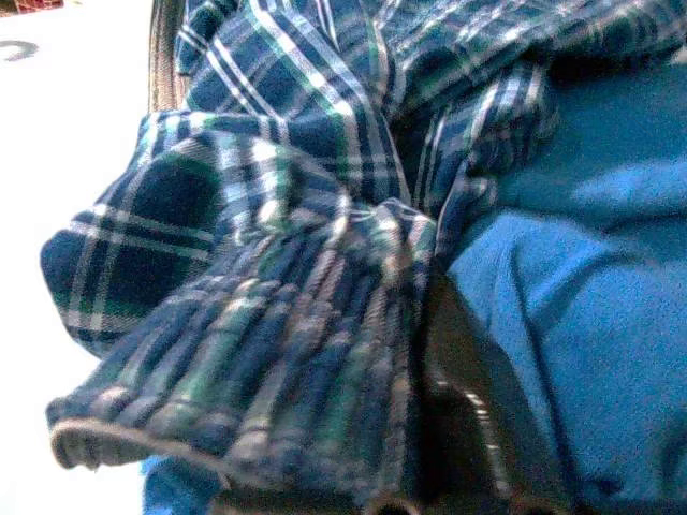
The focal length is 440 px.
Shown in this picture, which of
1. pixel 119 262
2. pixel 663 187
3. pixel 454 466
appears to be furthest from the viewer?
pixel 663 187

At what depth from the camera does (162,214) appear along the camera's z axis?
81mm

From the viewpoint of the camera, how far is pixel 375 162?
107 mm

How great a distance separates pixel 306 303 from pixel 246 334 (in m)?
0.01

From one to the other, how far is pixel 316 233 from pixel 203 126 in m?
0.04

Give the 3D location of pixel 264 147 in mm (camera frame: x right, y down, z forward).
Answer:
(-15, -21, 85)

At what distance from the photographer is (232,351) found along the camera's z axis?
6.1 centimetres

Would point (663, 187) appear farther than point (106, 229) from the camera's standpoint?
Yes

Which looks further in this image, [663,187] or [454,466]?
[663,187]

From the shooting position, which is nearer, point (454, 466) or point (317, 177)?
point (454, 466)

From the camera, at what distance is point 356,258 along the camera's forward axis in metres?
0.07

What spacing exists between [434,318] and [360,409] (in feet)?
0.06

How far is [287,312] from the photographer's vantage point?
0.222 feet

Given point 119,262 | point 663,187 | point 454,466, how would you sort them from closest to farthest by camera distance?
1. point 454,466
2. point 119,262
3. point 663,187

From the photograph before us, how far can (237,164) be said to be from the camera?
0.08 m

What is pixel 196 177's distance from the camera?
8.1 cm

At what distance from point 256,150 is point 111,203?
2.8cm

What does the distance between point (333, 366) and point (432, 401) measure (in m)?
0.01

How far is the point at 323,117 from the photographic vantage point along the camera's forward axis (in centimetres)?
10.7

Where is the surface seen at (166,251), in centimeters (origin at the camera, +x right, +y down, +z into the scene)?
(-3.3, 0.0, 8.3)

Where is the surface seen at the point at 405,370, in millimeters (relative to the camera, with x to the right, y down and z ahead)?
(10, 18, 67)

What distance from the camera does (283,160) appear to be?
8.4 centimetres
